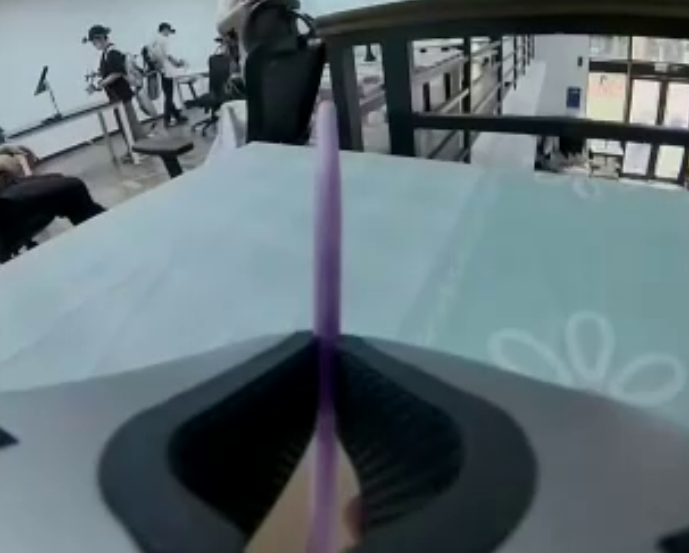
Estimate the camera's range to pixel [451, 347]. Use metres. 0.257 metres.
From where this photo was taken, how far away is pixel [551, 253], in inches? 12.4 inches.
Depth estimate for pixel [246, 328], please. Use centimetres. 30.3 centimetres.
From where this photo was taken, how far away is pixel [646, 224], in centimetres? 31.6 centimetres.
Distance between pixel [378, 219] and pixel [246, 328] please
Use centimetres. 20.1 centimetres.
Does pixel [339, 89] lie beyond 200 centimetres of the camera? No.
